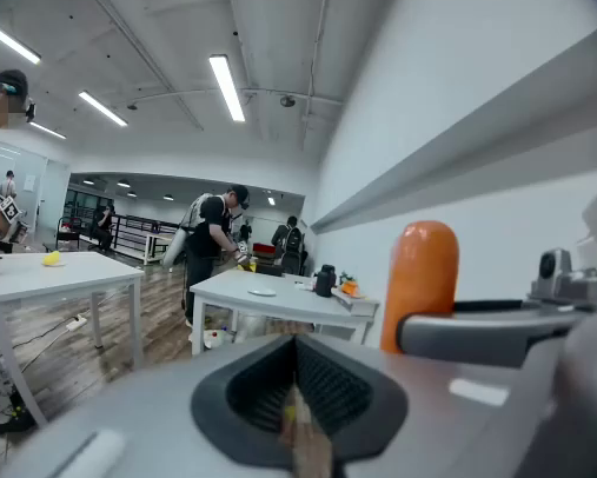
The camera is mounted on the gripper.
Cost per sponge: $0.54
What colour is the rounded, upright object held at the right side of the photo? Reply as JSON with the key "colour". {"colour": "orange"}
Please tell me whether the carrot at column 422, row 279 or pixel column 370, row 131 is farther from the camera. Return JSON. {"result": "pixel column 370, row 131"}
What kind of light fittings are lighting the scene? Bright, long white light fittings on the ceiling light the scene.
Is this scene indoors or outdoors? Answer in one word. Indoors
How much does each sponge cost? Each sponge costs $0.54.
